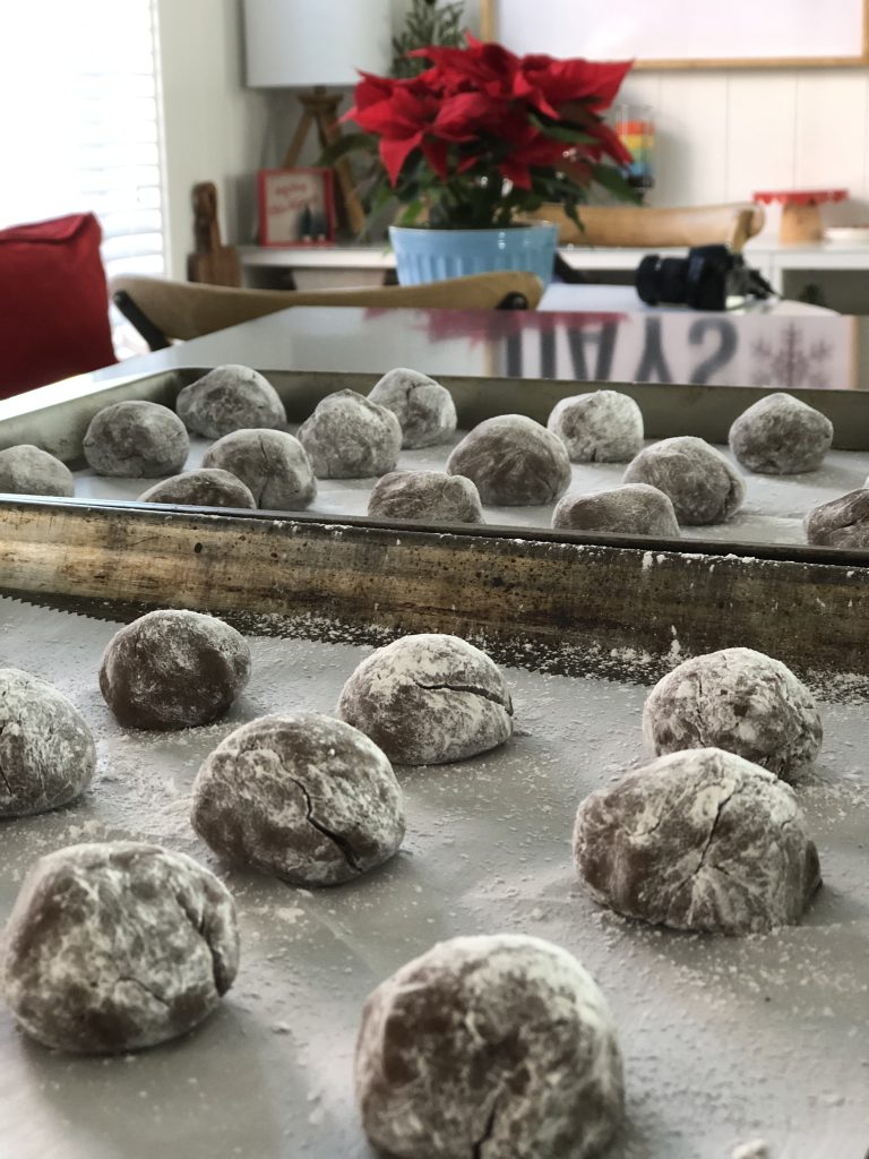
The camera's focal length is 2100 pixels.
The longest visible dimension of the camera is 0.17 m.
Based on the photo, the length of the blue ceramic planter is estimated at 0.18 m.
